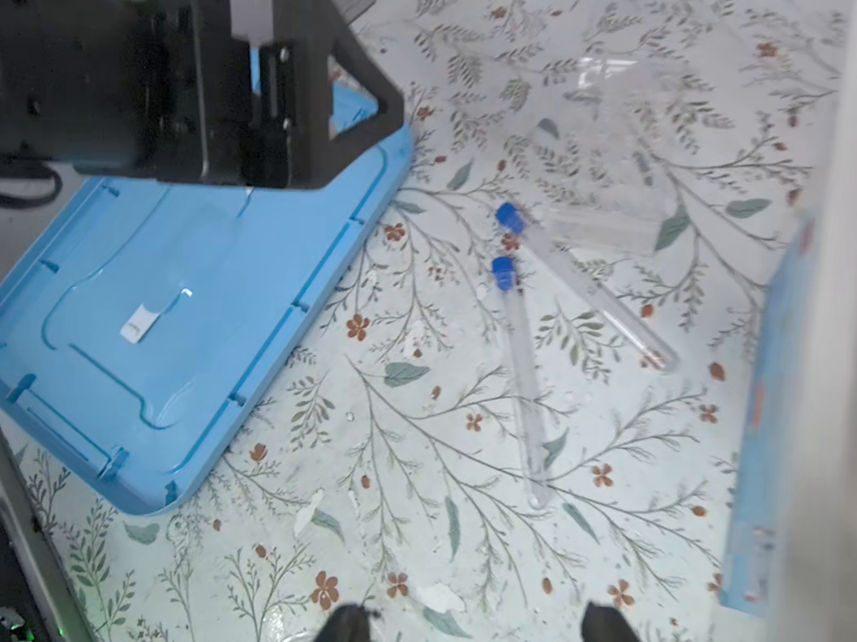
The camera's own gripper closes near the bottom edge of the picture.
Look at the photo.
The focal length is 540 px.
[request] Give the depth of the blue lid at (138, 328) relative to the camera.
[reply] In this image, the depth of the blue lid at (138, 328) is roughly 16.3 in.
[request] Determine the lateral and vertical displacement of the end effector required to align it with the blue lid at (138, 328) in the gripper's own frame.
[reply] To center the blue lid at (138, 328) on the tool axis, the gripper moves 10.0 in to the left and 4.0 in down.
